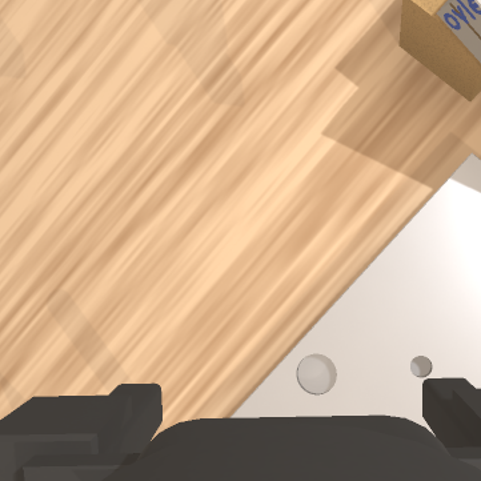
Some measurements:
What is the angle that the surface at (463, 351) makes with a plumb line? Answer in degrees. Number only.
90

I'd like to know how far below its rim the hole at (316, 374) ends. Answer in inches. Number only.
0.2

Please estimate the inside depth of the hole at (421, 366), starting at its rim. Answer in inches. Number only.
0.3

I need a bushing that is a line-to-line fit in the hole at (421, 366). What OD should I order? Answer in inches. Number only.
0.4

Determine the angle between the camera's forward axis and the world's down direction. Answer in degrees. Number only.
16

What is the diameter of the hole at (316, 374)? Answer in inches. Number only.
0.7

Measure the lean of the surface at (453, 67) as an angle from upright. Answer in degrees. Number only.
0

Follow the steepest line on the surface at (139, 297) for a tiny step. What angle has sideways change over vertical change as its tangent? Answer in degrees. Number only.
90

